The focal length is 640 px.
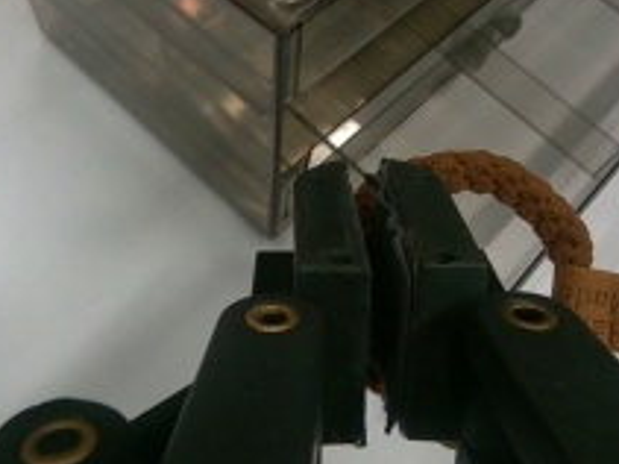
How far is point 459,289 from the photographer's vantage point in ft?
0.257

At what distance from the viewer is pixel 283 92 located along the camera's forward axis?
0.507 feet

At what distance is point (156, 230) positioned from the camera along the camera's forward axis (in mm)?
223

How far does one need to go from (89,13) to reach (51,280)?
89 millimetres

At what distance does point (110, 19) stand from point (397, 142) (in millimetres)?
114

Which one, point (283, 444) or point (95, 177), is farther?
point (95, 177)

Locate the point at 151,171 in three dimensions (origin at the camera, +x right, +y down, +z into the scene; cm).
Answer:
(-5.8, -2.2, 23.3)

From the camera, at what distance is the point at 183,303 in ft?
0.697

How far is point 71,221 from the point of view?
0.222m

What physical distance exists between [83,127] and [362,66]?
11.7 centimetres

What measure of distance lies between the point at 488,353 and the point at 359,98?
5.34 inches

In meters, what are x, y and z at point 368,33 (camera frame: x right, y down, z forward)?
(0.016, -0.053, 0.168)

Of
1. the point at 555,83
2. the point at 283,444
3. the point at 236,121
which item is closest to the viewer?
the point at 283,444

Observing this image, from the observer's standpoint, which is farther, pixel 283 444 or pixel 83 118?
pixel 83 118

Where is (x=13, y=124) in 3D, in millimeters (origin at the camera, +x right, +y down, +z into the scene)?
(-112, -41, 237)

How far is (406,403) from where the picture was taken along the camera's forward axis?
0.086 meters

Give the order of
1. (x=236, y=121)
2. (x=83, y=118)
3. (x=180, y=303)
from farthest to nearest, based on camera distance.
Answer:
(x=83, y=118)
(x=180, y=303)
(x=236, y=121)

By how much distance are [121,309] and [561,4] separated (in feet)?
0.759

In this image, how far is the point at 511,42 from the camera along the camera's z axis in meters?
0.274

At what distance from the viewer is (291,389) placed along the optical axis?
0.202ft

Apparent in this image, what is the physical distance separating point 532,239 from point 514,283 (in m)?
0.021

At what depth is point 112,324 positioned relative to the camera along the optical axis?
20.8 cm

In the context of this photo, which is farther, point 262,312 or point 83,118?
point 83,118
